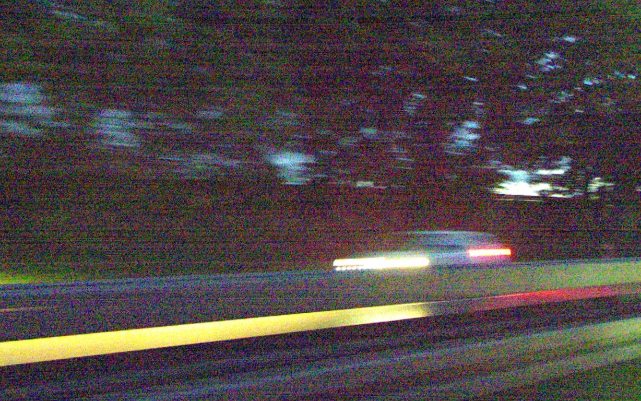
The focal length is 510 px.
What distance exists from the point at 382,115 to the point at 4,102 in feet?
49.3

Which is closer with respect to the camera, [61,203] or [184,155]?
[61,203]

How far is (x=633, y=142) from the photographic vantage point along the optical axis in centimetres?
2699

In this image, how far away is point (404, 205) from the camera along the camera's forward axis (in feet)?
75.7

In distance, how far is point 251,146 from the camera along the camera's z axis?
18028 millimetres

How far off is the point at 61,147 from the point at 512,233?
22.2m

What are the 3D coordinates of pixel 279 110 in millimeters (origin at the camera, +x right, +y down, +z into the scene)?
(-1315, -2692, 16186)

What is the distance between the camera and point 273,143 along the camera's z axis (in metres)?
20.0

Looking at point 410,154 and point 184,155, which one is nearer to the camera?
point 184,155

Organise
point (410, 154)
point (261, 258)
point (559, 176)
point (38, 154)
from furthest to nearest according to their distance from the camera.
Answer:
point (559, 176), point (410, 154), point (261, 258), point (38, 154)

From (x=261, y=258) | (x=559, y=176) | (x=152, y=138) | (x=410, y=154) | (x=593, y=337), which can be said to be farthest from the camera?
(x=559, y=176)

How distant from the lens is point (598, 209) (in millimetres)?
32435

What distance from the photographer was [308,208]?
815 inches

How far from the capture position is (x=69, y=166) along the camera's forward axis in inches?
580

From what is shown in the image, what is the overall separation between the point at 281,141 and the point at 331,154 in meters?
5.01

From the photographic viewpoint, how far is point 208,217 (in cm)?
1767

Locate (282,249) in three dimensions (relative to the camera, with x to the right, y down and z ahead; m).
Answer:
(-1.42, 1.71, 18.59)

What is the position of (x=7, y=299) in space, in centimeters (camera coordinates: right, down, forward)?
(-767, 232, 1191)

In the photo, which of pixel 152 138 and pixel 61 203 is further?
pixel 152 138

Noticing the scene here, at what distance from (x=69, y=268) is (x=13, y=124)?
4802 millimetres

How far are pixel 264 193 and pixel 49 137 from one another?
8231mm

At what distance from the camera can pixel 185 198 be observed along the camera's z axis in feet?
56.4

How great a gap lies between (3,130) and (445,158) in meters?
17.8
